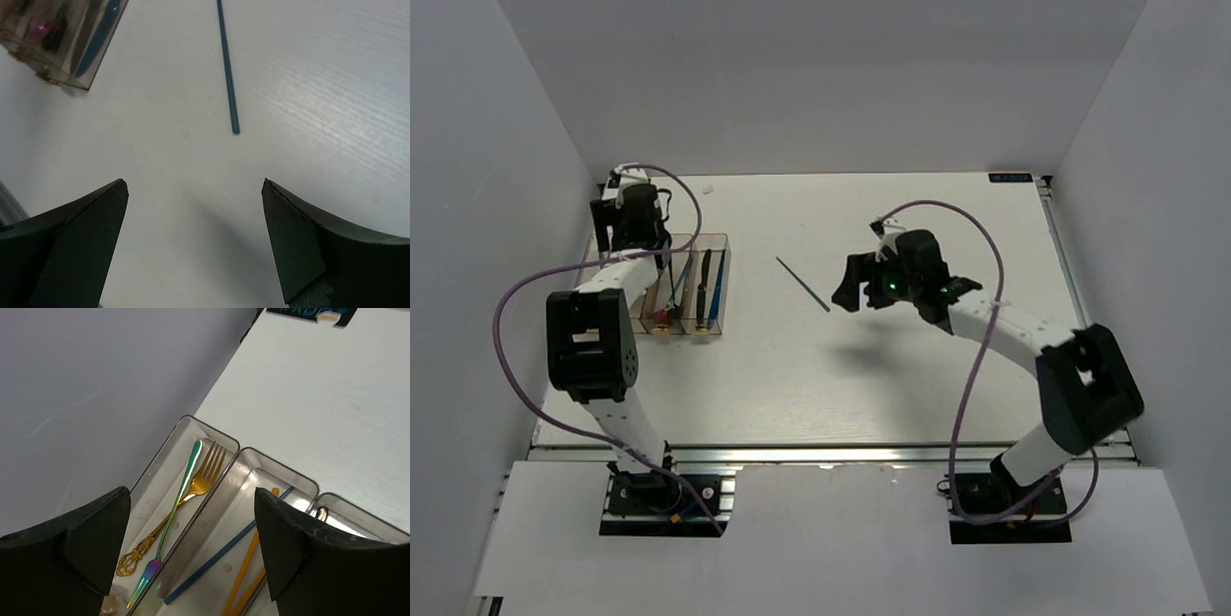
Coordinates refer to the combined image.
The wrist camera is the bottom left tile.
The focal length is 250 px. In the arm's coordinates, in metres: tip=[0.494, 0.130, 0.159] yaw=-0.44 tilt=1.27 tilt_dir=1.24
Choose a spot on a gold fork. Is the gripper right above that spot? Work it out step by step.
Gold fork: at (204, 476)
Going straight down, the gripper lands at: (238, 524)
Gap right in the image ~ -0.038 m
Gap up in the image ~ 0.056 m
Image right, in the arm's axes = (cos(yaw), sin(yaw)) = (cos(-0.44), sin(-0.44)) = (0.905, -0.426)
Image up, in the arm's axes = (-sin(yaw), cos(yaw)) = (0.426, 0.905)
Move = gap right * image right + gap up * image up = -0.038 * (0.905, -0.426) + 0.056 * (0.426, 0.905) = (-0.011, 0.067) m
Goal = tip + move = (0.494, 0.130) + (-0.011, 0.067) = (0.483, 0.197) m
Distance to move = sqrt((-0.011)**2 + 0.067**2) = 0.068 m
Lined up (within 0.02 m)? 0.068 >= 0.02, so no
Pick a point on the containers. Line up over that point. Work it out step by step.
Containers: at (221, 484)
Going straight down, the gripper lands at: (238, 524)
Gap right in the image ~ -0.004 m
Gap up in the image ~ 0.030 m
Image right, in the arm's axes = (cos(yaw), sin(yaw)) = (cos(-0.44), sin(-0.44)) = (0.905, -0.426)
Image up, in the arm's axes = (-sin(yaw), cos(yaw)) = (0.426, 0.905)
Move = gap right * image right + gap up * image up = -0.004 * (0.905, -0.426) + 0.030 * (0.426, 0.905) = (0.009, 0.029) m
Goal = tip + move = (0.494, 0.130) + (0.009, 0.029) = (0.503, 0.159) m
Distance to move = sqrt(0.009**2 + 0.029**2) = 0.030 m
Already lined up (within 0.02 m)? 0.030 >= 0.02, so no
